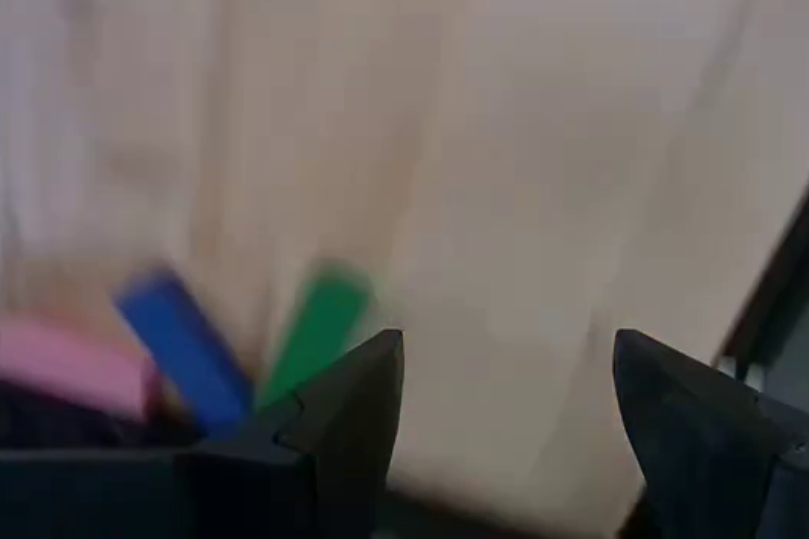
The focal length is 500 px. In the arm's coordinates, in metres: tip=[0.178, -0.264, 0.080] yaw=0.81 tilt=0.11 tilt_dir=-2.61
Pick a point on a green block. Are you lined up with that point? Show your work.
Green block: at (331, 304)
Where the gripper would land: (520, 241)
Error right in the picture ≈ -0.080 m
Error up in the picture ≈ -0.029 m
Picture right, in the arm's axes = (cos(yaw), sin(yaw)) = (cos(0.81), sin(0.81)) = (0.689, 0.724)
Picture up, in the arm's axes = (-sin(yaw), cos(yaw)) = (-0.724, 0.689)
Move = error right × picture right + error up × picture up = -0.080 × (0.689, 0.724) + (-0.029) × (-0.724, 0.689) = (-0.034, -0.078) m
New position = tip + move = (0.178, -0.264) + (-0.034, -0.078) = (0.144, -0.342) m
Distance to move = √((-0.034)² + (-0.078)²) = 0.085 m
Lined up (within 0.02 m)? 0.085 ≥ 0.02, so no
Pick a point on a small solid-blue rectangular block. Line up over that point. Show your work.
Small solid-blue rectangular block: at (193, 355)
Where the gripper would land: (520, 241)
Error right in the picture ≈ -0.148 m
Error up in the picture ≈ -0.055 m
Picture right, in the arm's axes = (cos(yaw), sin(yaw)) = (cos(0.81), sin(0.81)) = (0.689, 0.724)
Picture up, in the arm's axes = (-sin(yaw), cos(yaw)) = (-0.724, 0.689)
Move = error right × picture right + error up × picture up = -0.148 × (0.689, 0.724) + (-0.055) × (-0.724, 0.689) = (-0.062, -0.145) m
New position = tip + move = (0.178, -0.264) + (-0.062, -0.145) = (0.116, -0.409) m
Distance to move = √((-0.062)² + (-0.145)²) = 0.158 m
Lined up before moving (within 0.02 m)? 0.158 ≥ 0.02, so no
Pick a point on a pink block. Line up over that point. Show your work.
Pink block: at (46, 358)
Where the gripper would land: (520, 241)
Error right in the picture ≈ -0.225 m
Error up in the picture ≈ -0.061 m
Picture right, in the arm's axes = (cos(yaw), sin(yaw)) = (cos(0.81), sin(0.81)) = (0.689, 0.724)
Picture up, in the arm's axes = (-sin(yaw), cos(yaw)) = (-0.724, 0.689)
Move = error right × picture right + error up × picture up = -0.225 × (0.689, 0.724) + (-0.061) × (-0.724, 0.689) = (-0.111, -0.205) m
New position = tip + move = (0.178, -0.264) + (-0.111, -0.205) = (0.067, -0.469) m
Distance to move = √((-0.111)² + (-0.205)²) = 0.233 m
Lined up before moving (within 0.02 m)? 0.233 ≥ 0.02, so no
